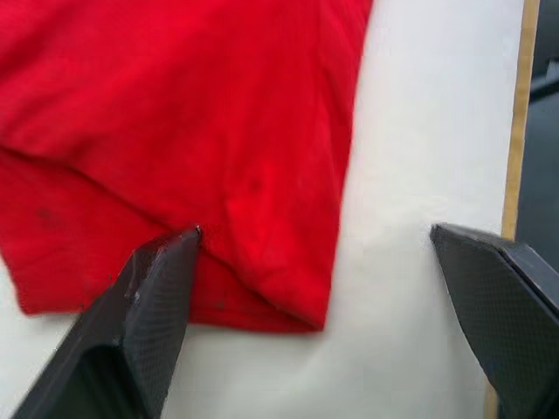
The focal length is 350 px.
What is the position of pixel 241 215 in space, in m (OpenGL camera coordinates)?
(-0.011, -0.002, -0.097)

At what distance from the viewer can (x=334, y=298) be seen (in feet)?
0.330

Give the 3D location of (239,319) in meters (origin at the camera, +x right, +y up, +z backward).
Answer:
(-0.011, -0.029, -0.090)

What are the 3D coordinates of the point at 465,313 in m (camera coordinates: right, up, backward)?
(0.046, -0.026, -0.084)

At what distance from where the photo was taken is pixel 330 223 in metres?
0.095

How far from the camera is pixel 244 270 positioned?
88 millimetres

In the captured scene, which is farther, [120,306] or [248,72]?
[248,72]

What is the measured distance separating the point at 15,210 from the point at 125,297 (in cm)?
5.5

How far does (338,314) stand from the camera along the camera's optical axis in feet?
0.325

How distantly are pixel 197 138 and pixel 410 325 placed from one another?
0.084m

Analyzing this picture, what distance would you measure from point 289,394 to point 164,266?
2.04 inches

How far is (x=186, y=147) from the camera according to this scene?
104 mm

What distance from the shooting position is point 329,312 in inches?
3.92

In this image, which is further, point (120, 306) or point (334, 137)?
point (334, 137)

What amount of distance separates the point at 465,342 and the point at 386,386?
0.025 m

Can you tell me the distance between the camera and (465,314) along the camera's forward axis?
0.276 feet

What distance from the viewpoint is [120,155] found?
99mm

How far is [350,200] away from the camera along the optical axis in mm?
110

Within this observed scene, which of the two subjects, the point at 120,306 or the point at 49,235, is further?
the point at 49,235

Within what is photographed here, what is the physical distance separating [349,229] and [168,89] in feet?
0.231
